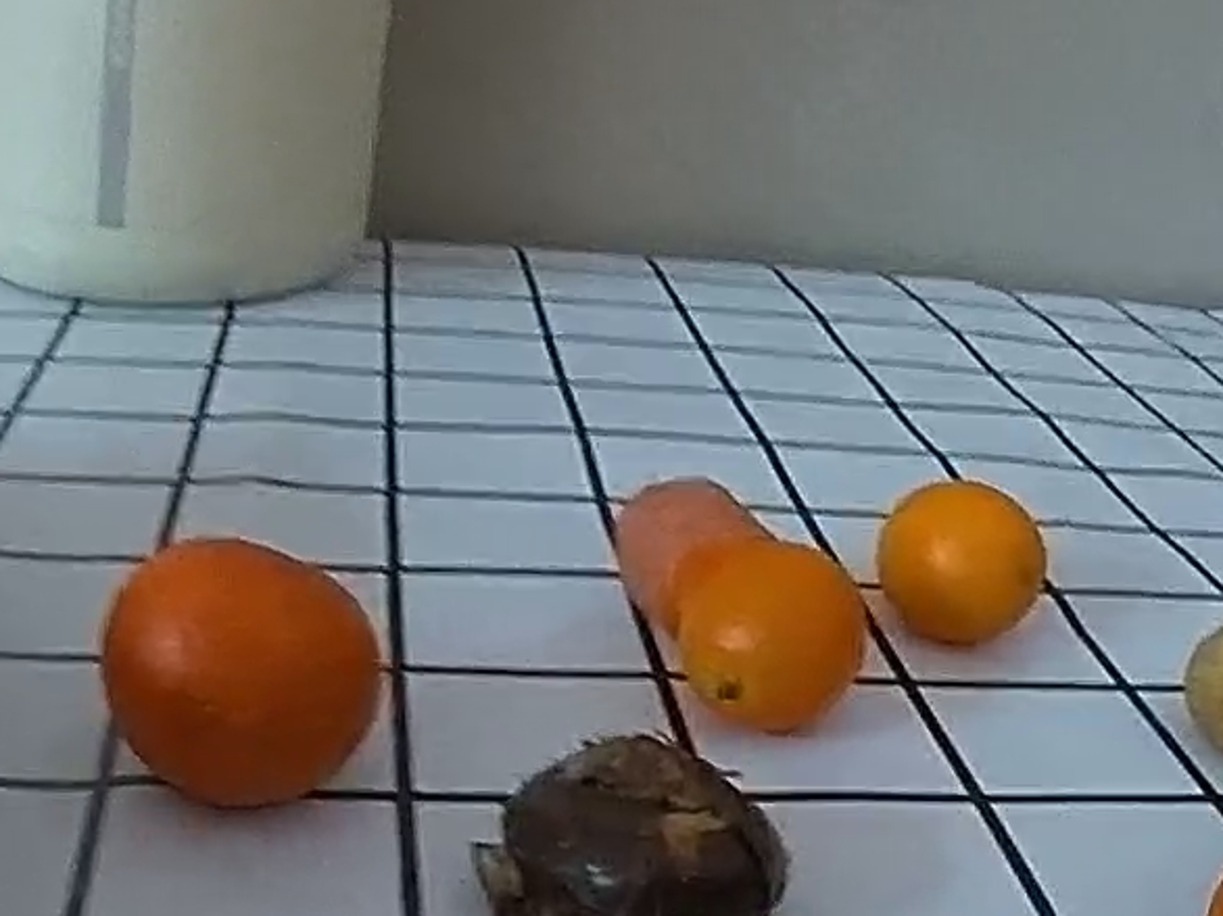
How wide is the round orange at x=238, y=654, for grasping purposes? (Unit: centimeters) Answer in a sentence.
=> The real width of the round orange at x=238, y=654 is roughly 4 cm.
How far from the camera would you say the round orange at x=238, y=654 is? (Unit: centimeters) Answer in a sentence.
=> The distance between the lens and the round orange at x=238, y=654 is 21 cm.
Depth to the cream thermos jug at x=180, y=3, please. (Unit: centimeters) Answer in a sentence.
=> Relative to the camera, the cream thermos jug at x=180, y=3 sits at a depth of 40 cm.
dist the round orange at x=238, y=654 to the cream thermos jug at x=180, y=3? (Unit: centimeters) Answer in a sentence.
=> The round orange at x=238, y=654 and the cream thermos jug at x=180, y=3 are 27 cm apart.
